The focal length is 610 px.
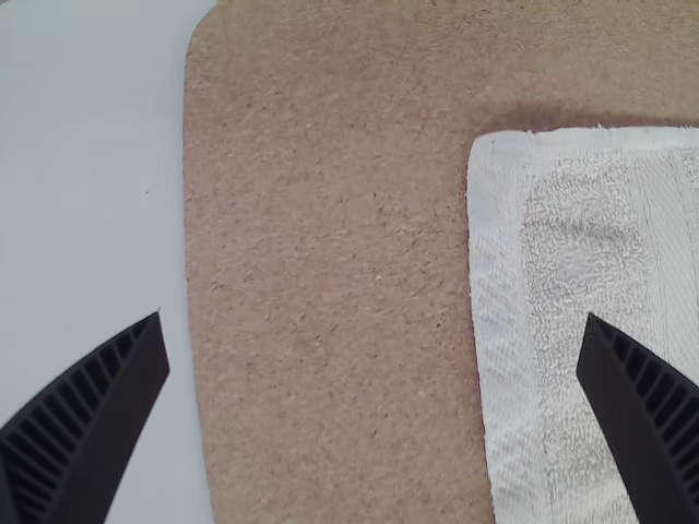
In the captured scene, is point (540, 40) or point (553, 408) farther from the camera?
point (540, 40)

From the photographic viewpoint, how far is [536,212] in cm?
19.5

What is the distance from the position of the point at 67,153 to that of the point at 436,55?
0.493 ft

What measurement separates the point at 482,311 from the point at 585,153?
2.67 inches

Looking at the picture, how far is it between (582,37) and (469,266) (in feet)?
0.342

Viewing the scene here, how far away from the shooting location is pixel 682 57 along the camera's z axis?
0.204 metres

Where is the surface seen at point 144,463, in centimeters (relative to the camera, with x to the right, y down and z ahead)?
(-8.3, 6.8, 19.0)

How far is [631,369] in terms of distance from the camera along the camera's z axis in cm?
10.7

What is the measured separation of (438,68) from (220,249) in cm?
10.1

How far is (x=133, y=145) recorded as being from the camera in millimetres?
208

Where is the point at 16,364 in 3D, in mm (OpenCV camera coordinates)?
(-144, 37, 198)

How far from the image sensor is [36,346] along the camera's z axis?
0.650 ft

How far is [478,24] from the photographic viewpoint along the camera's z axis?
0.209m

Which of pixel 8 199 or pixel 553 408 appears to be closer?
pixel 553 408

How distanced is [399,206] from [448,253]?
0.074ft

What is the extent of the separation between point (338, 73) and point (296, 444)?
5.12 inches

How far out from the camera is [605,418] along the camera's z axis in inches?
4.66

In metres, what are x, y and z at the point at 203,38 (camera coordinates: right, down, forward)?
(-0.068, -0.093, 0.213)

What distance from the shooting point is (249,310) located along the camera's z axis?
7.70 inches

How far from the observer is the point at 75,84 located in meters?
0.214
